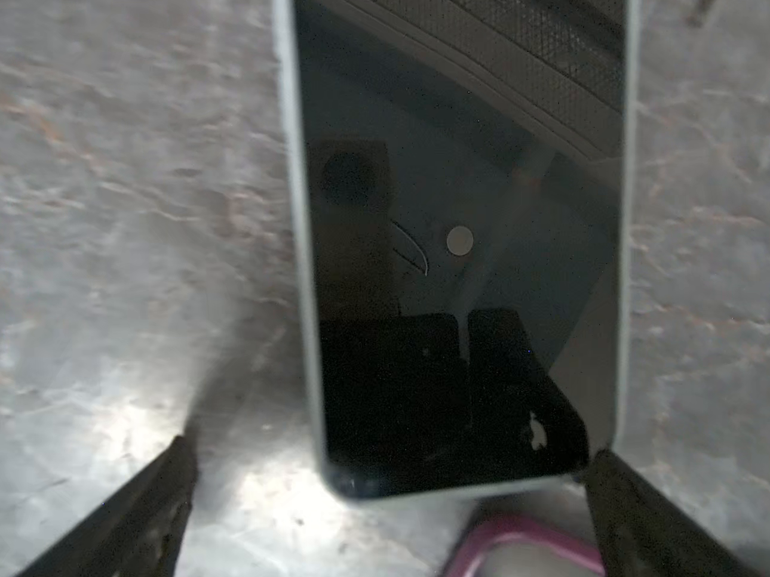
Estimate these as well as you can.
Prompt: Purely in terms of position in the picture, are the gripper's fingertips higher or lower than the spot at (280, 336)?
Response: lower

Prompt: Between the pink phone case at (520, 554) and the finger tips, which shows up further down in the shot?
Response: the pink phone case at (520, 554)

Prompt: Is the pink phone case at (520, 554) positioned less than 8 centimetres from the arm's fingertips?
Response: yes

